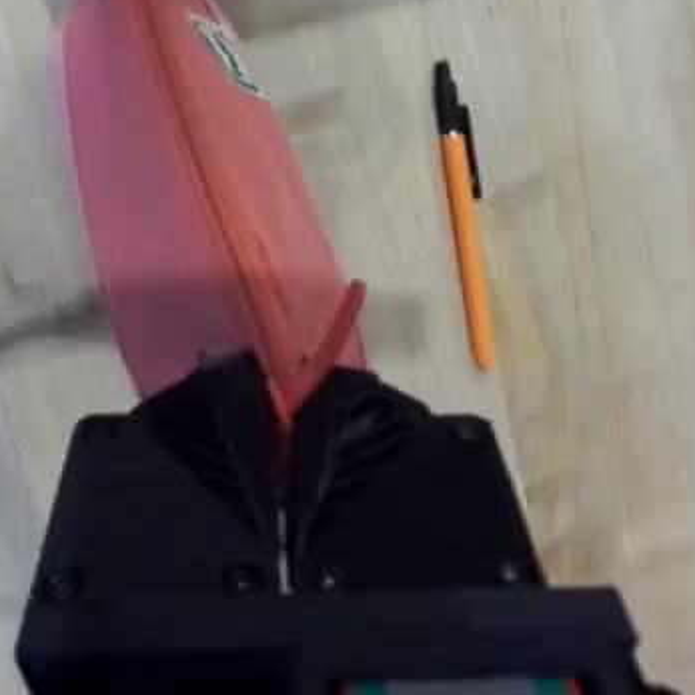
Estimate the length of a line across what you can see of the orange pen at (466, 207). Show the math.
Physical size ≈ 14.5 cm
Endpoints: (445, 63), (490, 369)
Apparent size = √((490 − 445)² + (369 − 63)²) = 309 px
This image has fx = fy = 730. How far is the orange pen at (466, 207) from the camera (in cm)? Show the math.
Distance = focal length × physical size / apparent size = 730 × 14.5 / 309 = 34.3 cm
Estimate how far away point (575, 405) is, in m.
0.369
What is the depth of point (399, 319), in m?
0.351
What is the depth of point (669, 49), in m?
0.359
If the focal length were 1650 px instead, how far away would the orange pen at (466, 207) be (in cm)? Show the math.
Distance = focal length × physical size / apparent size = 1650 × 14.5 / 309 = 77.4 cm
